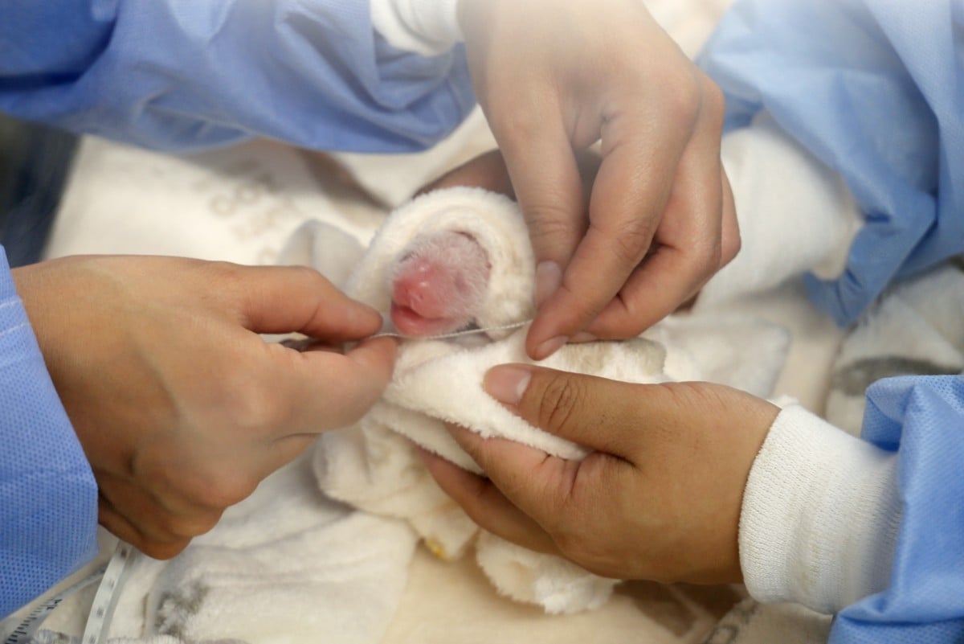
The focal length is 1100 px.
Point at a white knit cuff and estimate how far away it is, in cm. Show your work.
Pixel: (818, 516)
Opposite edges: (814, 609), (820, 420)
Size in pixels = √((820 - 814)² + (609 - 420)²) = 189 px
Real size ≈ 7.2 cm
Distance = focal length × real size / size in pixels = 1100 × 7.2 / 189 = 41.9 cm
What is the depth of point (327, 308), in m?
0.434
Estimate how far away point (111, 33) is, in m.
0.537
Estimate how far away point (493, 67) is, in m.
0.483
